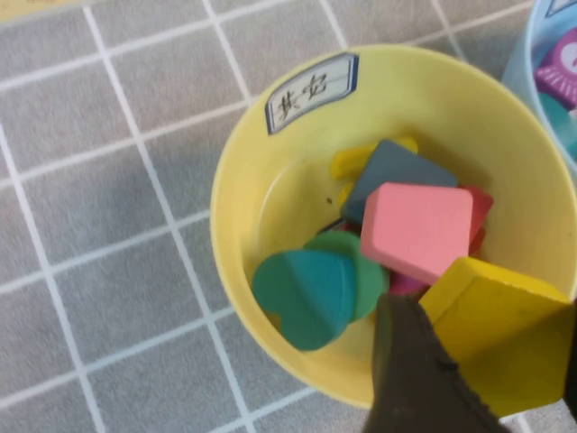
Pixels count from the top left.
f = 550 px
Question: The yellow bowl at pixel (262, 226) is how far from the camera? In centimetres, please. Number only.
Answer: 22.9

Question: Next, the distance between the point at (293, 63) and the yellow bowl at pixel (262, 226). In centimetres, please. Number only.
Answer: 8.6

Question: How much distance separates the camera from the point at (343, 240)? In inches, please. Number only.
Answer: 8.0

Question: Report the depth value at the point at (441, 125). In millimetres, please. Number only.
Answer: 221

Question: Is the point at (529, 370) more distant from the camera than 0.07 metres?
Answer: Yep

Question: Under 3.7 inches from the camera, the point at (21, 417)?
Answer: Nope

